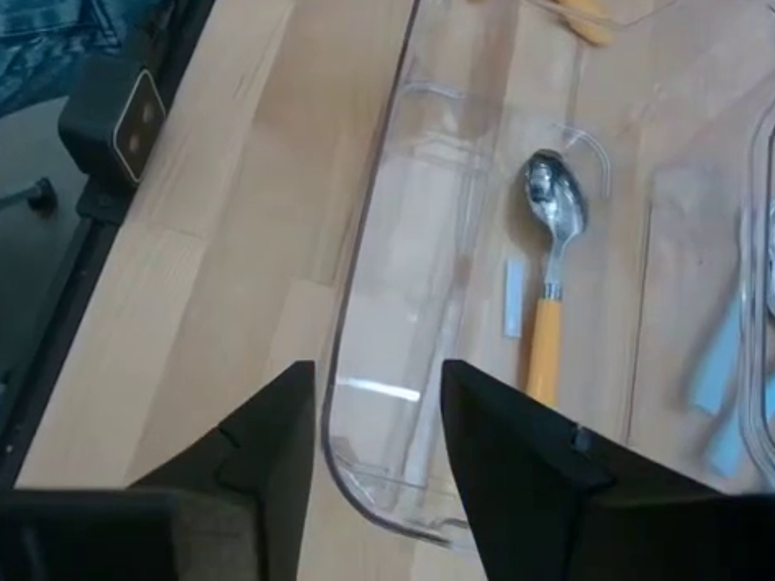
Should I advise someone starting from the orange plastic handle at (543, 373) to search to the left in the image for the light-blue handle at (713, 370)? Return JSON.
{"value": "no"}
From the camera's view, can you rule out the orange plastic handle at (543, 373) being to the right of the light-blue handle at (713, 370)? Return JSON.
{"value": "yes"}
